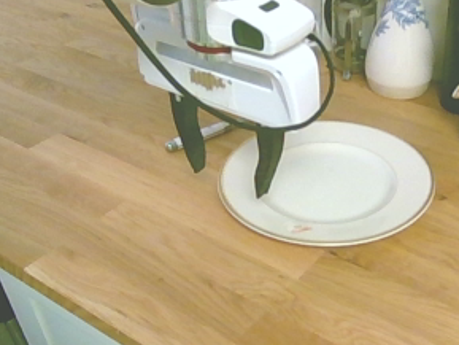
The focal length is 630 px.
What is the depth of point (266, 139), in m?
0.61
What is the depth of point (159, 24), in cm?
59.1
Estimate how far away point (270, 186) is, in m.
0.66
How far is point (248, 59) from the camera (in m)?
0.54
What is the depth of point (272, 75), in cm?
55.0
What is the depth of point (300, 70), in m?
0.54
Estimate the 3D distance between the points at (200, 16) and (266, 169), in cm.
16.6
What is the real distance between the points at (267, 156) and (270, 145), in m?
0.01
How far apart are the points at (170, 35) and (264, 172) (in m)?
0.16
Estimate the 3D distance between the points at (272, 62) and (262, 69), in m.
0.03
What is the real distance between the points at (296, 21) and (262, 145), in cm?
13.0
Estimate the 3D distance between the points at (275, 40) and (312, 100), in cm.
7.3
